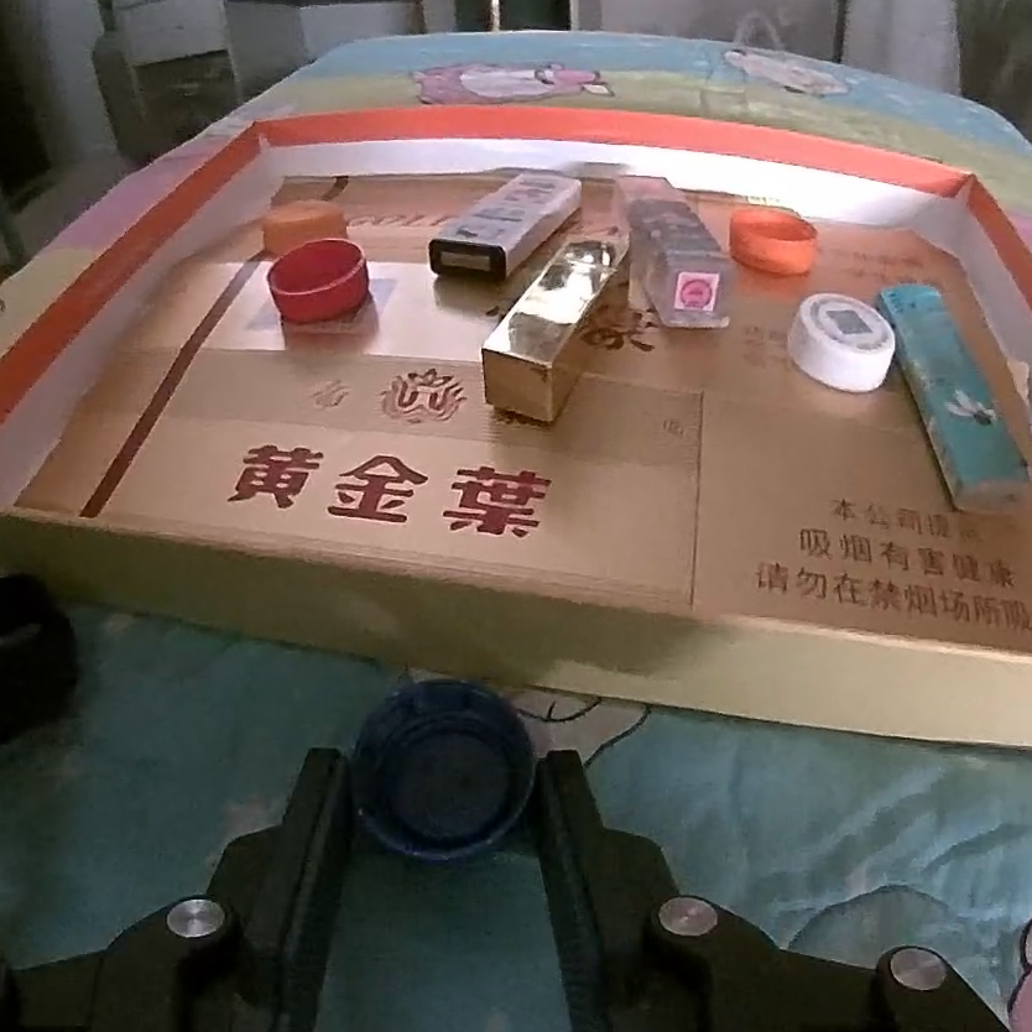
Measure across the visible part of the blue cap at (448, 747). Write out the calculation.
Physical span ≈ 2.9 cm
Edge pixels: (418, 861), (466, 681)
Apparent span = √((466 − 418)² + (861 − 681)²) = 186 px
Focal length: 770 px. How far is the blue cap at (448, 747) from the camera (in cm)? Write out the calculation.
Distance = focal length × physical span ÷ apparent span = 770 × 2.9 ÷ 186 = 12.0 cm
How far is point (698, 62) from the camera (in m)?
0.409
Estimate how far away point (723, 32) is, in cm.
149.3
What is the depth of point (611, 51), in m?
0.431
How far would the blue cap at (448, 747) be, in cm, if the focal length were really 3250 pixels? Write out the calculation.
Distance = focal length × physical span ÷ apparent span = 3250 × 2.9 ÷ 186 = 50.7 cm
